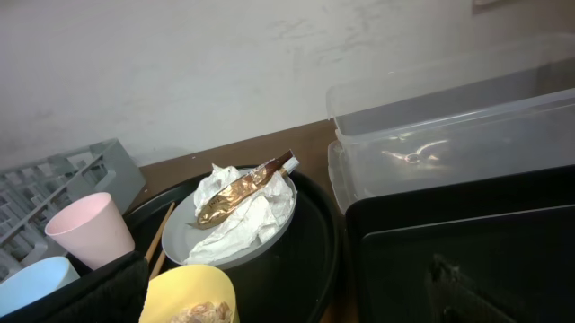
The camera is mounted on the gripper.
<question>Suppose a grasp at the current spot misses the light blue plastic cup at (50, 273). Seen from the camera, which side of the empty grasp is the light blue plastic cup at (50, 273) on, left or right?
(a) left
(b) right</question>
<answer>a</answer>
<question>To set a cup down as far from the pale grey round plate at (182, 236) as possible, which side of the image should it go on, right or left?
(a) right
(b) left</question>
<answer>a</answer>
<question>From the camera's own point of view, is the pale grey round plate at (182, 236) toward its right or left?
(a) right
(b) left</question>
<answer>b</answer>
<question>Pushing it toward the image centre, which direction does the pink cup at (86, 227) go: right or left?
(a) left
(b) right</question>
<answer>b</answer>
